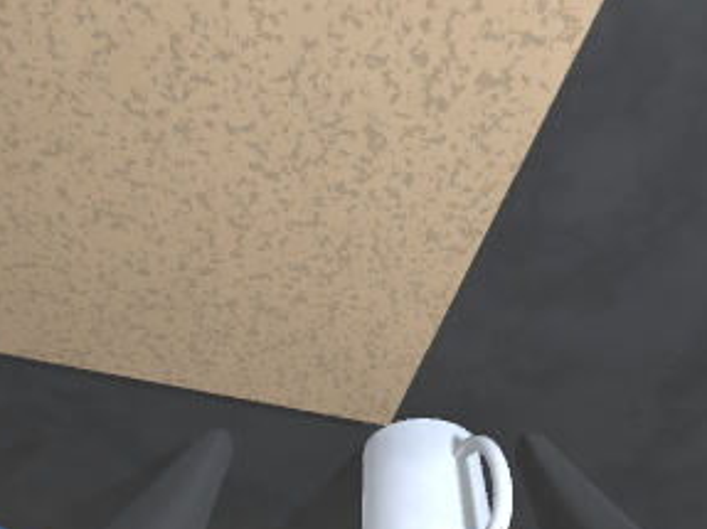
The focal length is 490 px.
extra camera distance point column 639, row 466 compared to the box at column 185, row 97 (inches): 6.0
point-to-point distance the mug at column 432, row 527–the box at column 185, row 97 (inches): 9.4
closer one (point column 264, row 456, the mug at column 432, row 527): mug at column 432, row 527
camera range gap point column 690, row 525 over point column 503, row 476 (inches): 5.2
point column 363, row 139 z-depth (inches): 7.5
